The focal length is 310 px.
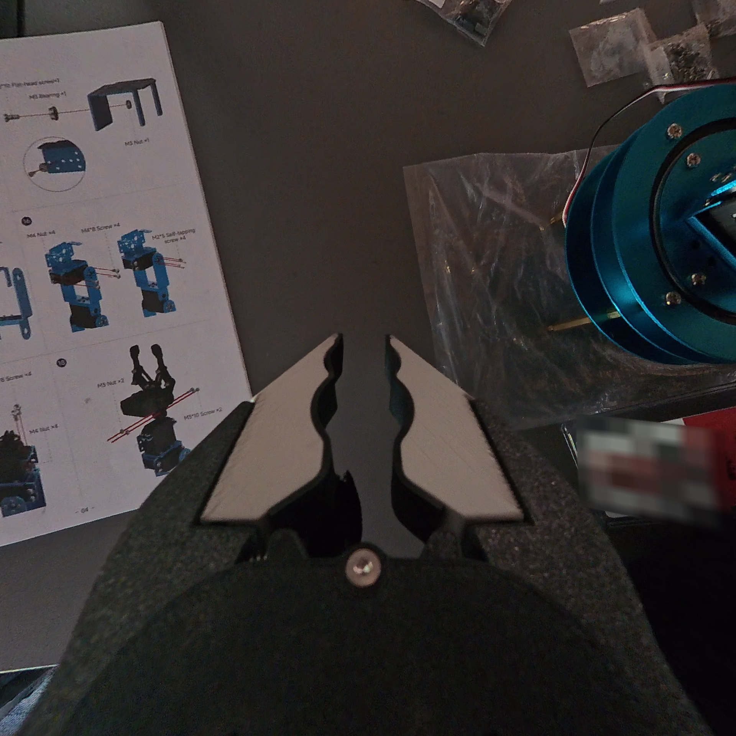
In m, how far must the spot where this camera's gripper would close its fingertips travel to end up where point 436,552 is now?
0.11

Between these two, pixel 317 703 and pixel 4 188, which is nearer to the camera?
pixel 317 703

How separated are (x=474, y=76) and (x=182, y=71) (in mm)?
185

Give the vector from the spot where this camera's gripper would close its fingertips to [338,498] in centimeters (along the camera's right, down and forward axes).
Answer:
(-1.8, 9.5, 3.8)

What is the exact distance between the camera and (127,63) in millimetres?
188

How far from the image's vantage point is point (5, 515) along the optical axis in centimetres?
17.6

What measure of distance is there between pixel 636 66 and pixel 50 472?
45.3cm

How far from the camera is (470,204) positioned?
0.657 feet

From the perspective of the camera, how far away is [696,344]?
0.13 metres

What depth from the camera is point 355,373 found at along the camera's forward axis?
0.19m

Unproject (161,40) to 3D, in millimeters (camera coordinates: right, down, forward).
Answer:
(-127, -201, 189)

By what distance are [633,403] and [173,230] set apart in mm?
314

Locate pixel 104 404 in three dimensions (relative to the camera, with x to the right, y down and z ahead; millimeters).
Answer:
(-155, 21, 182)

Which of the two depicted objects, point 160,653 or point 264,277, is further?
point 264,277

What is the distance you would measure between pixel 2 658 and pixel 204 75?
36.2 centimetres

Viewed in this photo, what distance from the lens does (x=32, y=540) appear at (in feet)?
0.58

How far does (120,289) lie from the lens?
0.605 feet

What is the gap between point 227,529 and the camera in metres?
0.06

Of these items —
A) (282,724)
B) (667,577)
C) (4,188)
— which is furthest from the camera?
(667,577)

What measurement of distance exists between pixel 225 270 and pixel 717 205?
233mm

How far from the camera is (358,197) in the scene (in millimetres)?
196

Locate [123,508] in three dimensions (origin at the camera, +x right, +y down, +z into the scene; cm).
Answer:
(-14.4, 8.3, 18.2)

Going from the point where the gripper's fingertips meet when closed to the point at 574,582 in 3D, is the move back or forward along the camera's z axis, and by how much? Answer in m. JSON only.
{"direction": "back", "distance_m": 0.099}

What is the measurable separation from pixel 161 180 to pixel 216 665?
0.777ft

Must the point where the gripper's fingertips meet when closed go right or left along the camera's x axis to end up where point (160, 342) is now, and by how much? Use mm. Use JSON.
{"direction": "left", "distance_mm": 125}

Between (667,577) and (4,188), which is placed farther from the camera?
(667,577)

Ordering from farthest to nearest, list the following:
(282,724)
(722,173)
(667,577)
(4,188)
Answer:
(667,577), (4,188), (722,173), (282,724)
